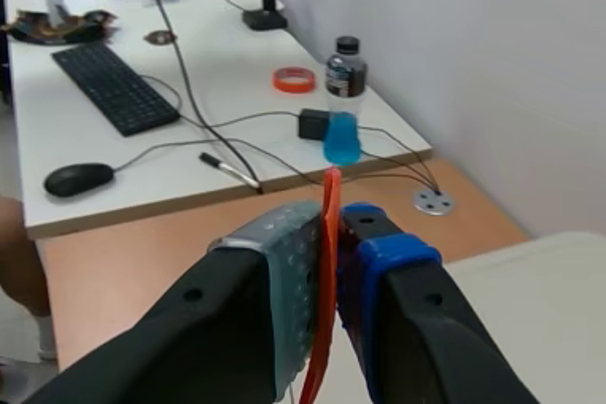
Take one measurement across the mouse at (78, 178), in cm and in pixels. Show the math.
Actual span ≈ 9.8 cm
Opposite edges: (47, 189), (110, 168)
Apparent span = √((110 - 47)² + (189 - 168)²) = 66 px
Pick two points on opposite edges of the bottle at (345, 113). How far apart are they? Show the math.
Actual span ≈ 22.4 cm
Opposite edges: (344, 164), (347, 37)
Apparent span = √((347 - 344)² + (164 - 37)²) = 127 px
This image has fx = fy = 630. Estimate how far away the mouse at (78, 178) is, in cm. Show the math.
Depth = focal length × actual span / apparent span = 630 × 9.8 / 66 = 93.5 cm
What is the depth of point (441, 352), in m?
0.077
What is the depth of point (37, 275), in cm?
123.0
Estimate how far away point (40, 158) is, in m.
1.037
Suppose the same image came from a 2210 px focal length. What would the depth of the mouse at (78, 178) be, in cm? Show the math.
Depth = focal length × actual span / apparent span = 2210 × 9.8 / 66 = 328.2 cm
